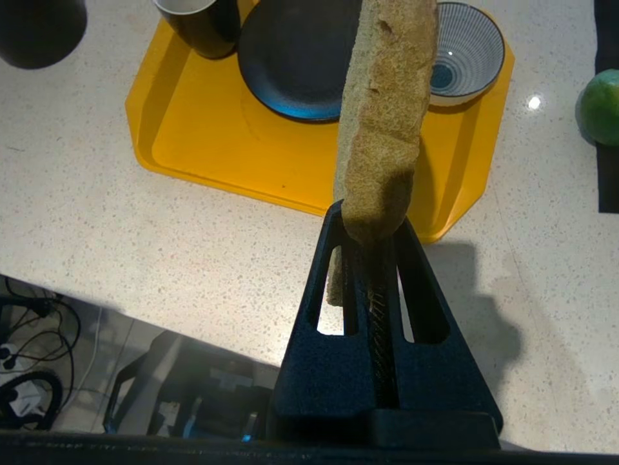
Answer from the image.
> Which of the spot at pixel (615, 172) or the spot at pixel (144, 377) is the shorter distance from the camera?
The spot at pixel (615, 172), I think.
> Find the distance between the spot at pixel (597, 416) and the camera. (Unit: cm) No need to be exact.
Depth: 40 cm.
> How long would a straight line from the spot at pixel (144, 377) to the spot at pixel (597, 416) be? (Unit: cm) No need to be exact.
That's roughly 102 cm.
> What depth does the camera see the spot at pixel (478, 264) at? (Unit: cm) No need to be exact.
The camera is 45 cm from the spot at pixel (478, 264).
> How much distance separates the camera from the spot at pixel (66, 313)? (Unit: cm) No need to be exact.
Somewhere near 139 cm.
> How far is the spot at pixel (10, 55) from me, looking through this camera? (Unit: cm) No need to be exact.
56 cm or so.
